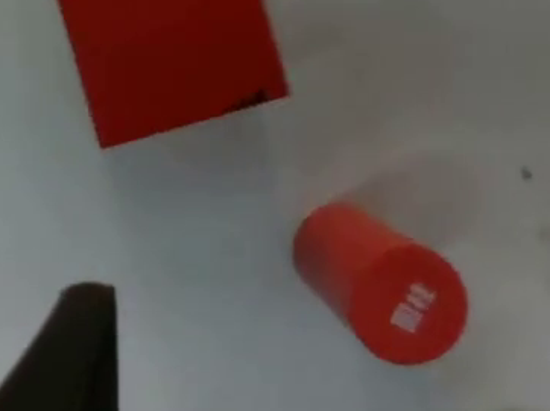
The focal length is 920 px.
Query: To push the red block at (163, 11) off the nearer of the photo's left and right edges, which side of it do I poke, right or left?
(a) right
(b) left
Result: a
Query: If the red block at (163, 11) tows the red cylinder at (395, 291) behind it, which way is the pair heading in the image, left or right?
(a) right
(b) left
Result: b
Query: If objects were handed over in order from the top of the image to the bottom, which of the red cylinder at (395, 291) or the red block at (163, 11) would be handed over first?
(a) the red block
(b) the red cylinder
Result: a
